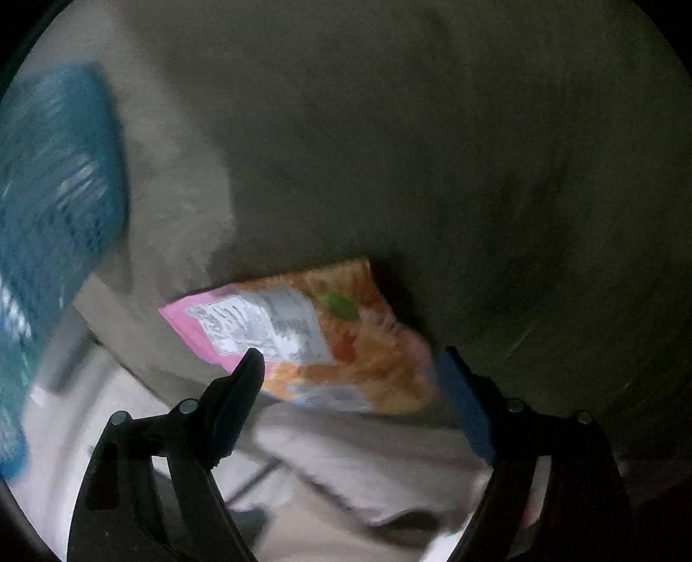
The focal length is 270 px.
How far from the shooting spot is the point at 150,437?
0.057m

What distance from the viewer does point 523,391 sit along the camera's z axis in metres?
0.157

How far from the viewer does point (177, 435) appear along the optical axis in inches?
2.39

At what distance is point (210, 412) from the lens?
0.077m

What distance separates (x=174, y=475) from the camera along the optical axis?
0.045 metres

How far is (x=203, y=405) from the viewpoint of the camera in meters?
0.080

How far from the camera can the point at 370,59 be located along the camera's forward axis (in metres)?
0.080

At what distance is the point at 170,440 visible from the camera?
0.058 m
